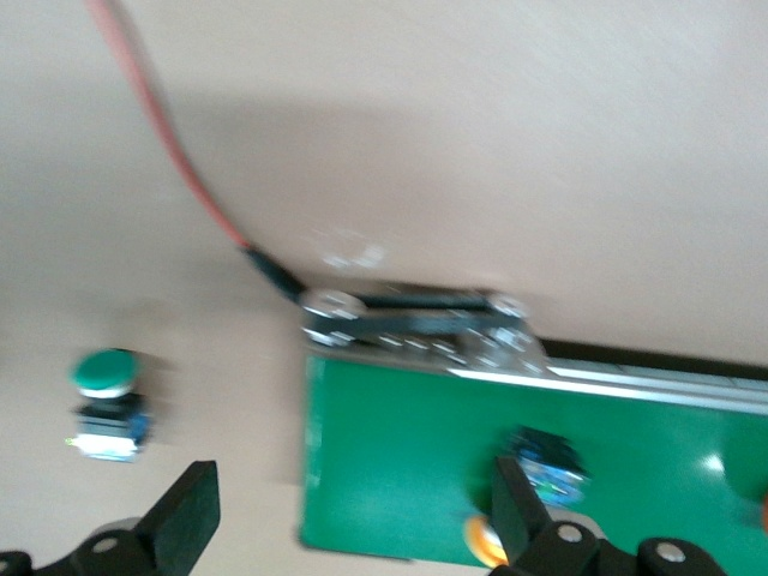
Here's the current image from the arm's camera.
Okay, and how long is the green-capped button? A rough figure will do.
8 centimeters
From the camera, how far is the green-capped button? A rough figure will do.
32 centimeters
